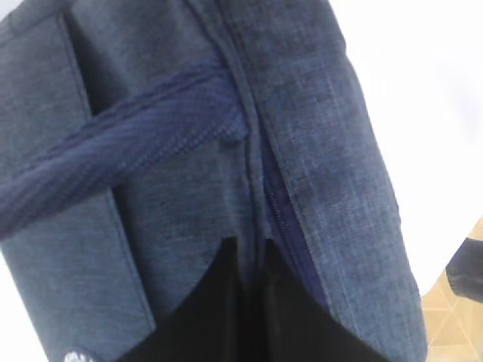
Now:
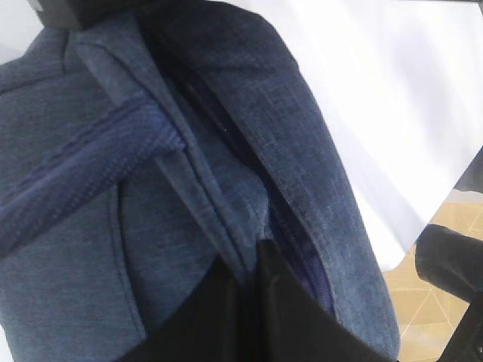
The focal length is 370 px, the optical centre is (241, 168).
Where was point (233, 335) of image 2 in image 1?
on the gripper
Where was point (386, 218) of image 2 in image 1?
[419, 240]
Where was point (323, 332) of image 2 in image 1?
on the gripper
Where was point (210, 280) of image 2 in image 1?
on the gripper
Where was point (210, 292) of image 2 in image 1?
on the gripper
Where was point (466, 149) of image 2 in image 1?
out of view
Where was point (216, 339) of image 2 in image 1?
on the gripper
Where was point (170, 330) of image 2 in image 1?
on the gripper
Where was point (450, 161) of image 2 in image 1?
out of view
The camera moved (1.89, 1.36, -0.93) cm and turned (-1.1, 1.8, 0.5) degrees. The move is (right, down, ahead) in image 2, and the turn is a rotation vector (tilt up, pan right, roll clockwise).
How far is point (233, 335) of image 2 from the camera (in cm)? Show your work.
Match in image 1: it moves with the camera, so can't triangulate
Depth by eye ≈ 7.0 cm
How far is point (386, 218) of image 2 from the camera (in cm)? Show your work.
Match in image 1: (419, 240)
Lens distortion: small
Without the rotation = (419, 240) rotated by (1.1, -1.8, -0.5) degrees = (405, 230)
Parallax in x = 405 − 386 = 19 px
Pixels from centre = 405 − 241 = 164 px
Depth = (focal length × move right − pixels from centre × move ahead) ÷ parallax = (370 × 1.89 − 164 × (-0.93)) ÷ 19 = (699.3 − (-152.52)) ÷ 19 = 851.82 ÷ 19 = 44.8 cm
